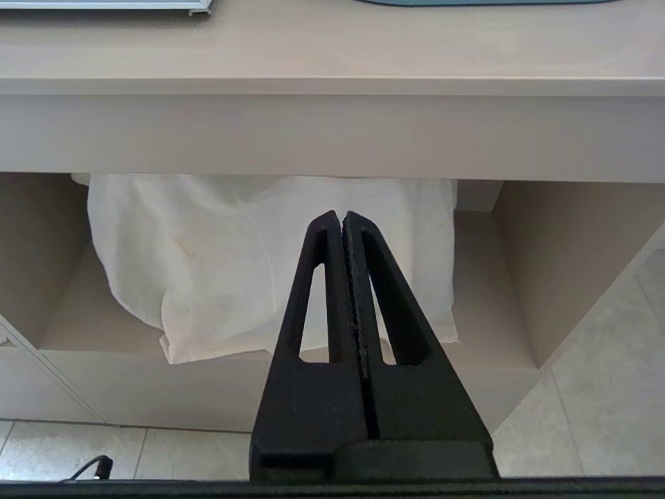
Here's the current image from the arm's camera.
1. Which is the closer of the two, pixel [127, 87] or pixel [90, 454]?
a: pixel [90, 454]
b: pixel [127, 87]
b
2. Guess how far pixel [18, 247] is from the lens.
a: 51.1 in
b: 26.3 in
b
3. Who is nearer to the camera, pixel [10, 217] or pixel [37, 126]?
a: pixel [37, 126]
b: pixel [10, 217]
a
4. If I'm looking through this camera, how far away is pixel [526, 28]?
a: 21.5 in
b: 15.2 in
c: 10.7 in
b
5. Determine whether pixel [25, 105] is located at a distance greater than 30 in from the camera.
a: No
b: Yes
a
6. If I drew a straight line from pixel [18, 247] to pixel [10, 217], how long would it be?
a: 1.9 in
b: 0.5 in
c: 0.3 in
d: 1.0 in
a
